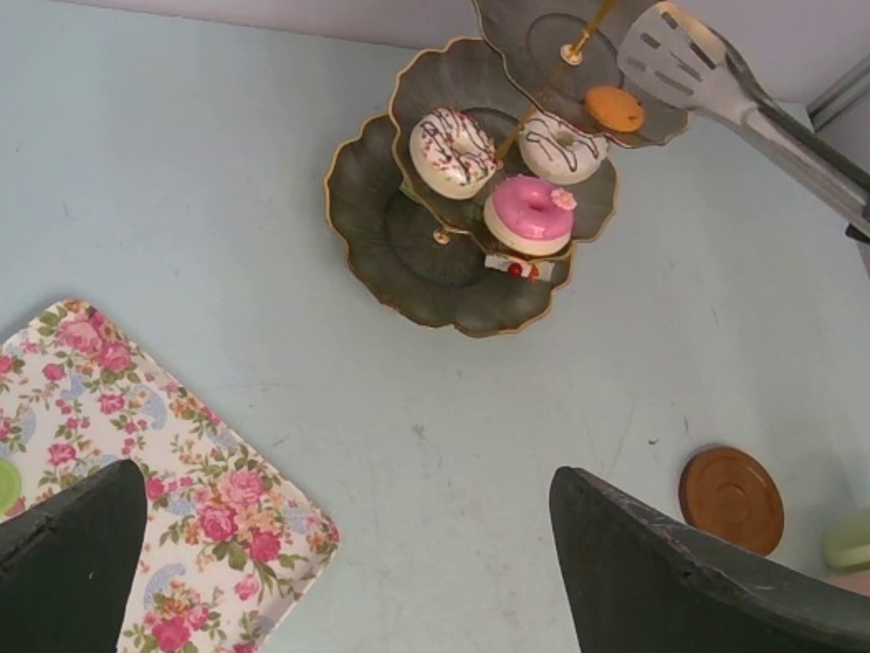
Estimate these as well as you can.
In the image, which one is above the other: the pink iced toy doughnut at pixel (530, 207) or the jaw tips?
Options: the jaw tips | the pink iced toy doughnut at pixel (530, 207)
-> the pink iced toy doughnut at pixel (530, 207)
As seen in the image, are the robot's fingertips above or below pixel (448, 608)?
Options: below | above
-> above
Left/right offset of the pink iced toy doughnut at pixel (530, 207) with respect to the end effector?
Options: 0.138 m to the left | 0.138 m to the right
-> 0.138 m to the right
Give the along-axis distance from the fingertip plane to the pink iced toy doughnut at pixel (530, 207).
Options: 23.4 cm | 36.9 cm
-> 36.9 cm
